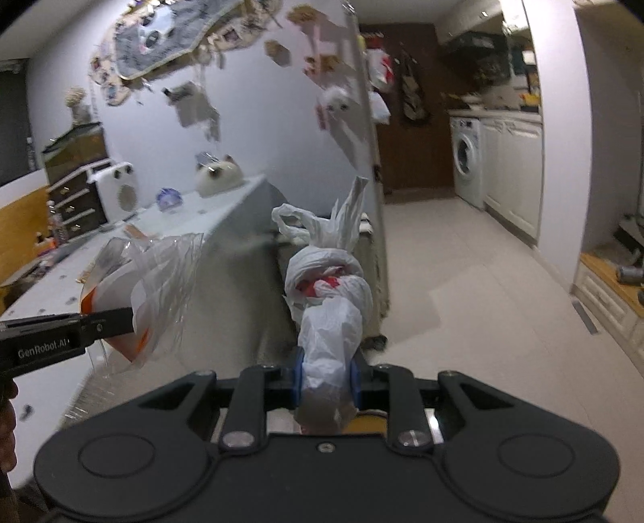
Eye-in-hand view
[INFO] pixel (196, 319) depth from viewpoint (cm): 49.0
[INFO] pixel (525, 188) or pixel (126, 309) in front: pixel (126, 309)
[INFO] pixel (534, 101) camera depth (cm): 125.5
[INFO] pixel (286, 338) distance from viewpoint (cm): 111.3
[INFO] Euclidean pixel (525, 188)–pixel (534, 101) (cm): 60.2
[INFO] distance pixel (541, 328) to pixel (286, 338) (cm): 115.8
